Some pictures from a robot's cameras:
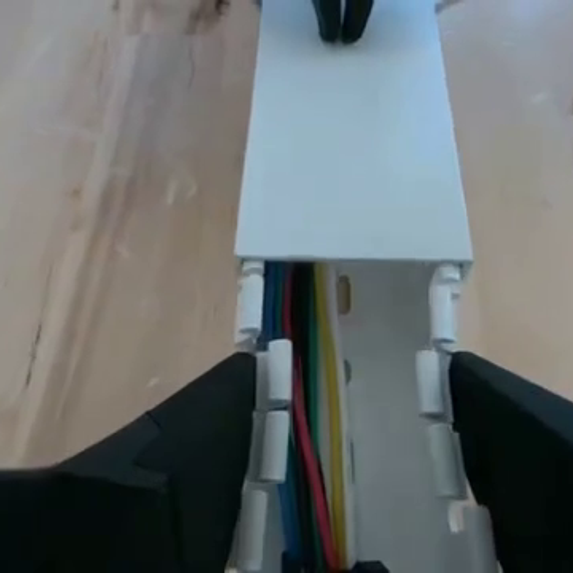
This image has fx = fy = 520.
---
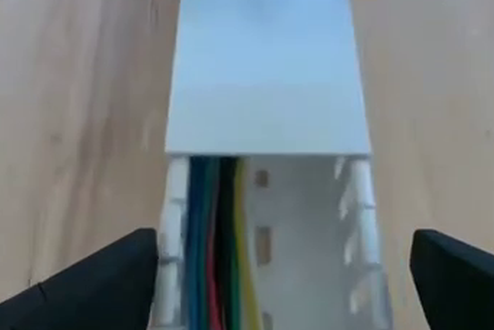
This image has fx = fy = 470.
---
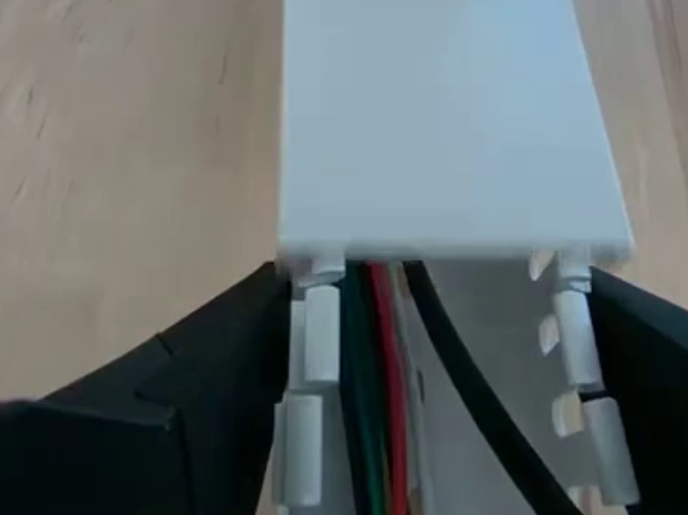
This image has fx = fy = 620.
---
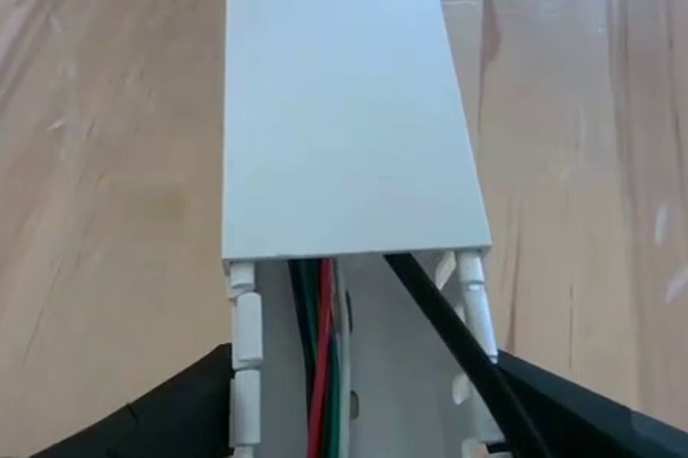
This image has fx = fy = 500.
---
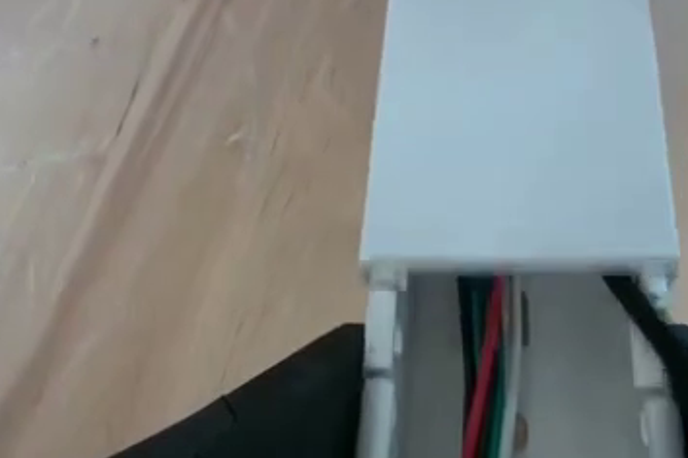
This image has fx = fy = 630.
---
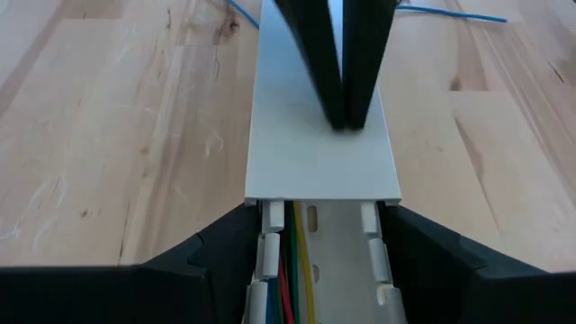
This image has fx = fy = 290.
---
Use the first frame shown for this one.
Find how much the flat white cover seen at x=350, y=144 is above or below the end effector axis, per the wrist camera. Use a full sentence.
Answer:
Relative to where the jaws point in the wrist view, the flat white cover seen at x=350, y=144 is 1.8 inches up.
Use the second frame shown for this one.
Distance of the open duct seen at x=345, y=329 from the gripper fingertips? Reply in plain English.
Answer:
Straight-line range from the fingertips to the open duct seen at x=345, y=329: 1.9 inches.
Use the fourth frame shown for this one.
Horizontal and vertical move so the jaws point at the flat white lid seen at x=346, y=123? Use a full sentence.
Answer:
For a straight-on approach to the flat white lid seen at x=346, y=123, shift the end effector 0.0 inches to the right and 2.0 inches up.
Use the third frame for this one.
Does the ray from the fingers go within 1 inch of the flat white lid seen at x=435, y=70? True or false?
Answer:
False
